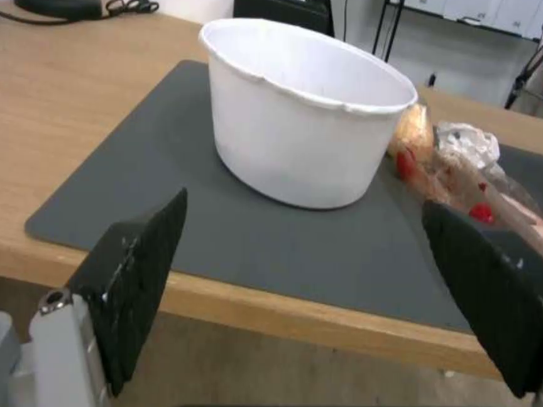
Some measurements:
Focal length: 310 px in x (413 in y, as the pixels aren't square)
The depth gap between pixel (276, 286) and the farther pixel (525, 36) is 2409mm.
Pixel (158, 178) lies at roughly 289mm from the camera.
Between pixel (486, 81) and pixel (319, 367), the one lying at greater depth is pixel (486, 81).
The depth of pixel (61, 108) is 351mm.
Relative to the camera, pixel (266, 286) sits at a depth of 229mm.
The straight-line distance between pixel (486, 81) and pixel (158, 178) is 3553mm.
